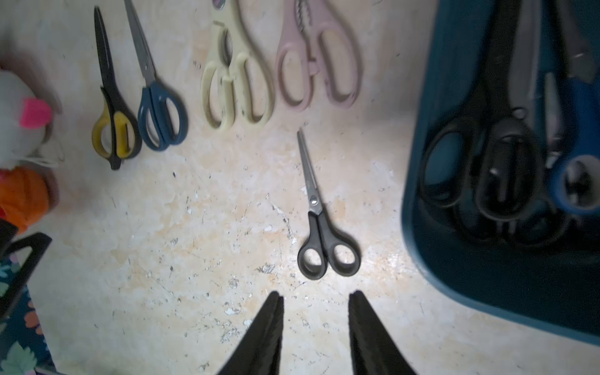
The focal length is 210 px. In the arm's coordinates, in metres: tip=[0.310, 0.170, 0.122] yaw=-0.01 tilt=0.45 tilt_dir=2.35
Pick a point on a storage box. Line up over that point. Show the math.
Storage box: at (487, 285)
Going straight down, the gripper lands at: (343, 222)
Offset right in the image ≈ 0.094 m
Offset up in the image ≈ -0.011 m
Image right, in the arm's axes = (cos(yaw), sin(yaw)) = (cos(-0.01), sin(-0.01)) = (1.000, -0.010)
Image up, in the arm's axes = (-sin(yaw), cos(yaw)) = (0.010, 1.000)
Move = offset right · image right + offset up · image up = 0.094 · (1.000, -0.010) + (-0.011) · (0.010, 1.000) = (0.094, -0.012) m
Target = tip + move = (0.310, 0.170) + (0.094, -0.012) = (0.404, 0.158) m
Length of the move = √(0.094² + (-0.012)²) = 0.095 m
Already lined up (within 0.02 m)? 0.095 ≥ 0.02, so no
